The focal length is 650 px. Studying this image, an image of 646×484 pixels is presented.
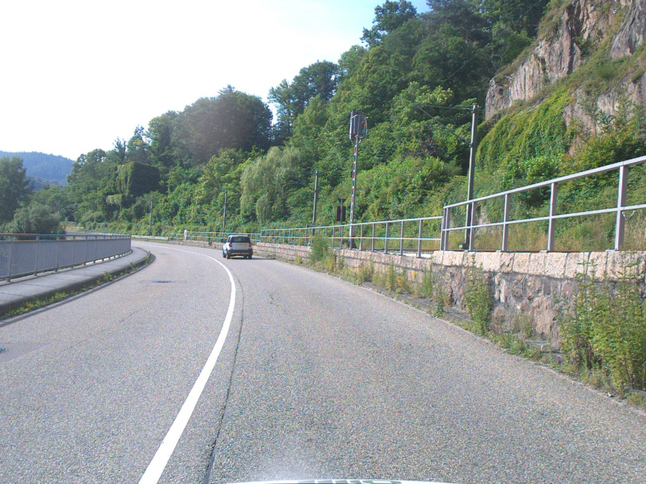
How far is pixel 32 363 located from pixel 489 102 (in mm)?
60986

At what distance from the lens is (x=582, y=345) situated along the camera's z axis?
24.6 ft

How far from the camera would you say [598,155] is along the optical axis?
2609 cm

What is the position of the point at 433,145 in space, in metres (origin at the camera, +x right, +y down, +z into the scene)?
(10.24, -8.52, 60.40)

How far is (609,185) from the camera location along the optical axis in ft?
82.6

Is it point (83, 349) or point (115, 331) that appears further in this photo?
point (115, 331)

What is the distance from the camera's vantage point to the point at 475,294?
38.9ft

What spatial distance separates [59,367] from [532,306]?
6.80 meters

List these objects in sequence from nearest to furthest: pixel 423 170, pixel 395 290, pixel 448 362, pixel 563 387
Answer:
pixel 563 387 < pixel 448 362 < pixel 395 290 < pixel 423 170

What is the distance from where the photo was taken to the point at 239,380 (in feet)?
23.4

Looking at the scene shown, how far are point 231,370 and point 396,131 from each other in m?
66.4

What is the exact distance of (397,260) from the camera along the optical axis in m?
19.8

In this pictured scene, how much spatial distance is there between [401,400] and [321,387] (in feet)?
3.07

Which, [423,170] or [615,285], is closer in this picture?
[615,285]

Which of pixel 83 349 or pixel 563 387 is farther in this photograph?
pixel 83 349

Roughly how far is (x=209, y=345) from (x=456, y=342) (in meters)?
3.67

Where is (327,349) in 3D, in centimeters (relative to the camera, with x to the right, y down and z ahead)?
(7, 143, 907)

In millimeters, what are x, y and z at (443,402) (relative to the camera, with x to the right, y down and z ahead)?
(1147, 1451, 6212)

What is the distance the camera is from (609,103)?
35483 millimetres

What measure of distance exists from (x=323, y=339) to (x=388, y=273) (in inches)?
332

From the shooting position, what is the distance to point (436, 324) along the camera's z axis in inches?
464

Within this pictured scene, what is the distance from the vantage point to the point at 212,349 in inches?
360

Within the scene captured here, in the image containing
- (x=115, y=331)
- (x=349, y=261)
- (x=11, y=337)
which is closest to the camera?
(x=11, y=337)
